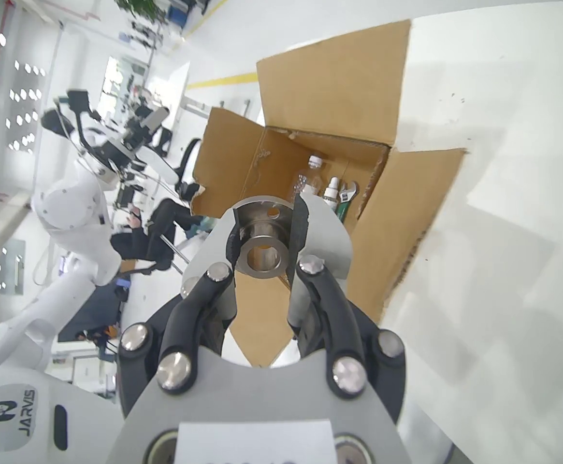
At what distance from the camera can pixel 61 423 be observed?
284 millimetres

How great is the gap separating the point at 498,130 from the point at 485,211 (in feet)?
0.37

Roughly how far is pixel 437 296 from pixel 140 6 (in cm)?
680.9

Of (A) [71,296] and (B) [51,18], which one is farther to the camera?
(B) [51,18]

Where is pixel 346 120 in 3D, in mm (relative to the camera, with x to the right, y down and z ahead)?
(80, -139, 282)

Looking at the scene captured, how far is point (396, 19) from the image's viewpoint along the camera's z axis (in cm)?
104.6

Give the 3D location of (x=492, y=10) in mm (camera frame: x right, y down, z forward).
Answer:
(326, -334, 297)

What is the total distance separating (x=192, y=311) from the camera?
0.07 meters

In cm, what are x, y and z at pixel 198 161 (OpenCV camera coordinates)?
(-16.7, -13.9, 44.3)

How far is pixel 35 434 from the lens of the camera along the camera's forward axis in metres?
0.24

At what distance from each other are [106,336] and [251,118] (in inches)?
200.24

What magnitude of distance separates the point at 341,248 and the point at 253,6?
343.7cm

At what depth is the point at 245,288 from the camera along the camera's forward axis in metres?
0.41

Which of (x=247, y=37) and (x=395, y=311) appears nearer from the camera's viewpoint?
(x=395, y=311)

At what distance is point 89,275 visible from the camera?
561mm

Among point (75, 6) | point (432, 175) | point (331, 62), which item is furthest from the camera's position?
point (75, 6)

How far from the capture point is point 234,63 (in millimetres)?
2519

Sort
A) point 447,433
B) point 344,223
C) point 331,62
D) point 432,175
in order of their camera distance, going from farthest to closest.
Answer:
point 344,223
point 447,433
point 331,62
point 432,175

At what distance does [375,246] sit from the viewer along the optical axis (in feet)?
0.82

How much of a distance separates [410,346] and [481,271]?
156 millimetres

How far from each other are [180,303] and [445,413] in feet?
1.40

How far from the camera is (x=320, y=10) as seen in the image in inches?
58.36

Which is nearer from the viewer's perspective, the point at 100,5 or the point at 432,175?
the point at 432,175
